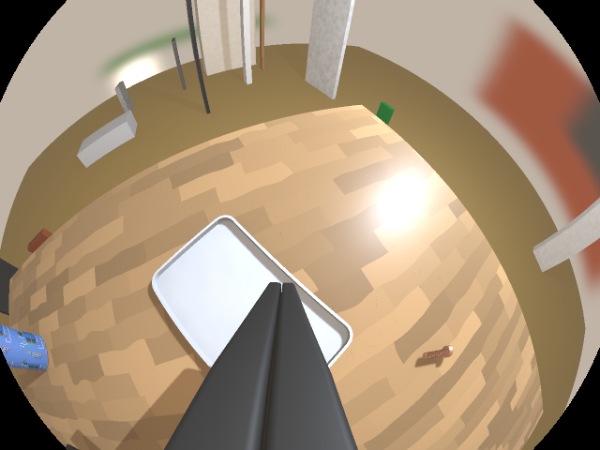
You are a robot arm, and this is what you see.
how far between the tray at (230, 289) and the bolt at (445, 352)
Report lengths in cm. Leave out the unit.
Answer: 25.5
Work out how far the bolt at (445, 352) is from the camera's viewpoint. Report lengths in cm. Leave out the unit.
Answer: 15.6
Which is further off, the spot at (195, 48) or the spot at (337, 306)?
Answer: spot at (195, 48)
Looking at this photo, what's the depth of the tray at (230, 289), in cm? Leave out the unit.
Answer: 18.9
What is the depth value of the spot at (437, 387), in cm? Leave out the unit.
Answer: 14.4
